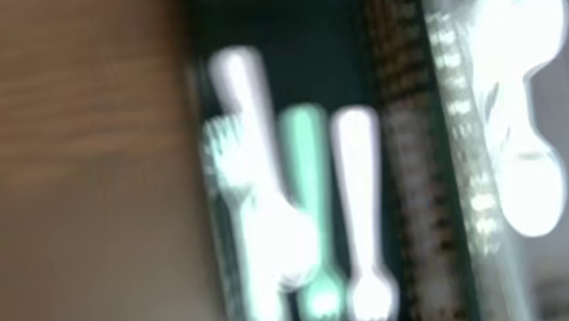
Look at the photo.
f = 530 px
### What's the z-distance of the spot at pixel (x=399, y=227) from the camera, in mm? Leave out the unit.
355

### What's the z-distance of the spot at pixel (x=290, y=133) from the camera, in mm? Leave out the unit.
349

### What's the z-distance of the spot at pixel (x=93, y=115) from the camera, in mm? Leave out the unit.
342

